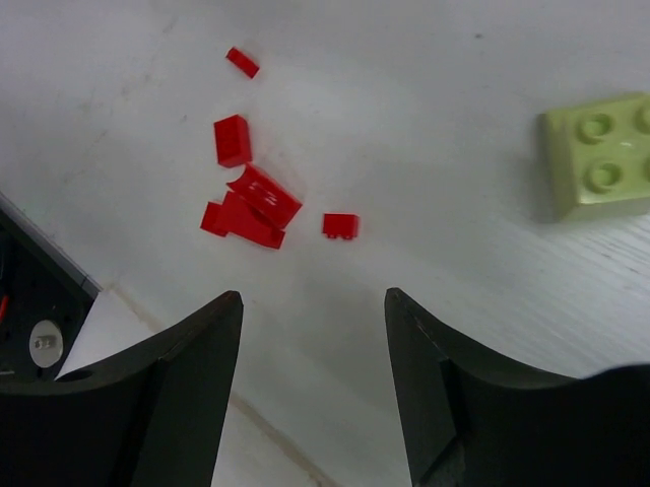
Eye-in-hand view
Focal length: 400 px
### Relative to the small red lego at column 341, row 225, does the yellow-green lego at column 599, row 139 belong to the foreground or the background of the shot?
the foreground

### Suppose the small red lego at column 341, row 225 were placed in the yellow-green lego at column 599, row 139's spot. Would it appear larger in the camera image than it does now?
yes

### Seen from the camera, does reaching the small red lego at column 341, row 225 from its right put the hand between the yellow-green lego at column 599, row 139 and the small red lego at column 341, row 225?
yes

